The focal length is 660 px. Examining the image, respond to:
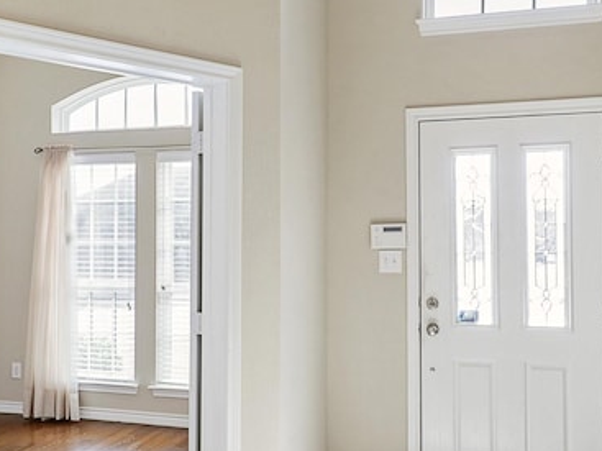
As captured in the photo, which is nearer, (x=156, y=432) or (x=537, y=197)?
(x=537, y=197)

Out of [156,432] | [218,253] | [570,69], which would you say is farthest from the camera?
[156,432]

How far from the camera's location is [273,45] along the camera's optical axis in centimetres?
300

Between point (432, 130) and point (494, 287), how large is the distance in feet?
3.06

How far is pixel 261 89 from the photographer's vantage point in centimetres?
297

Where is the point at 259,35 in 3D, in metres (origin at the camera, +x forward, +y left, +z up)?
(2.97, 0.18, 0.85)

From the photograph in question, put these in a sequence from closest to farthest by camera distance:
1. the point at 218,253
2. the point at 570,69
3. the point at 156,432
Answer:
the point at 218,253, the point at 570,69, the point at 156,432

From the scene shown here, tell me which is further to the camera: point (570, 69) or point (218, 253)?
point (570, 69)

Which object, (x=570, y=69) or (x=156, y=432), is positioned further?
(x=156, y=432)

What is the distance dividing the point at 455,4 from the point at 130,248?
10.1 ft

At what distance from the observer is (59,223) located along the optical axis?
5.37 m

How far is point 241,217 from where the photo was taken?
9.47 ft

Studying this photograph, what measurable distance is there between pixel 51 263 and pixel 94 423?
4.38 feet

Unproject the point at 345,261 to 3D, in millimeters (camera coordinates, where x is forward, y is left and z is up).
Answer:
(3828, -254, -209)

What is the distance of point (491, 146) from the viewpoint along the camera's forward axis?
3.64m

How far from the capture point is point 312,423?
11.6 feet

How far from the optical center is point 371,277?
379 cm

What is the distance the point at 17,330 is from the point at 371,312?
3.34 meters

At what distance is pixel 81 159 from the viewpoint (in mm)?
5415

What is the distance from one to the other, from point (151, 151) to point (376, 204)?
2236 mm

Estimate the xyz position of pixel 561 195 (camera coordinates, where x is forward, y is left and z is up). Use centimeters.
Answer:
(356, -139, 16)

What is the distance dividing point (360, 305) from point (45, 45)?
2208mm

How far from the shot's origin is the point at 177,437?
498 cm
